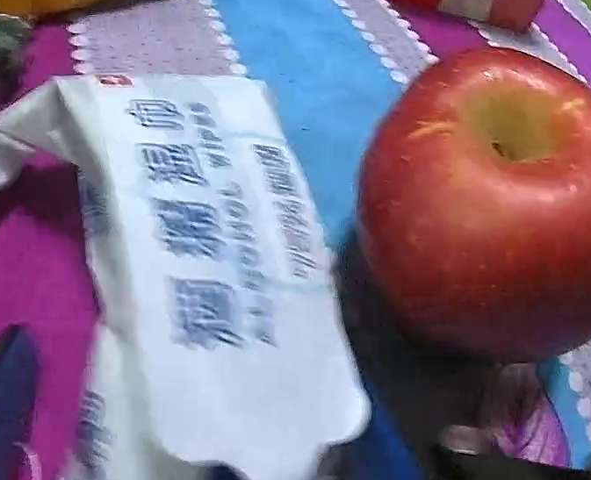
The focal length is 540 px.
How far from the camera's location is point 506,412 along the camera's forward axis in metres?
0.137

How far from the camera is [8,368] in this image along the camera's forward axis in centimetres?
9.3

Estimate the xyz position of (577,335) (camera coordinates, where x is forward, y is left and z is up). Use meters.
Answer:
(0.110, -0.065, -0.022)

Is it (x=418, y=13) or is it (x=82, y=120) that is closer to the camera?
(x=82, y=120)

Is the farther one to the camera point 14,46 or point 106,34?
point 106,34

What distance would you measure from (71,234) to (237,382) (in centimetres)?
7.4

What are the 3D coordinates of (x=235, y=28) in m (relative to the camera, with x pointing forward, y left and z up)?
(0.201, 0.021, 0.083)

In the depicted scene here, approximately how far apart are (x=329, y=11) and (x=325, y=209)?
11.2 cm

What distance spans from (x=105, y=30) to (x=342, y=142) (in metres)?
0.098

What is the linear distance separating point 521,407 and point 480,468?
78mm

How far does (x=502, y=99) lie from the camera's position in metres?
0.112

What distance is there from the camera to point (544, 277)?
3.95 inches

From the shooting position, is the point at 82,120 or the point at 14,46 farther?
the point at 14,46

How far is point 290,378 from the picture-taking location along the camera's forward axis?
9.0 cm

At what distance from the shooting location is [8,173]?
12.7 centimetres

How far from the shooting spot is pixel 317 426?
8.8cm

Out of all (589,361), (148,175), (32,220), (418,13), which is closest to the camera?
(148,175)

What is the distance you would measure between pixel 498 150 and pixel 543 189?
14 mm

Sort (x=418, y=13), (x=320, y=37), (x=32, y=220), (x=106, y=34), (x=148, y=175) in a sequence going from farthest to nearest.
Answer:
(x=418, y=13)
(x=320, y=37)
(x=106, y=34)
(x=32, y=220)
(x=148, y=175)

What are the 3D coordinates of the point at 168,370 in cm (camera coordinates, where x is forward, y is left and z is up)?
(8.2, 1.9, -2.1)

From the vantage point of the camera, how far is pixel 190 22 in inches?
7.77

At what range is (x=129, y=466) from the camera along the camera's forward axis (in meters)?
0.085

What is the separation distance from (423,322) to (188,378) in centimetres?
5.5
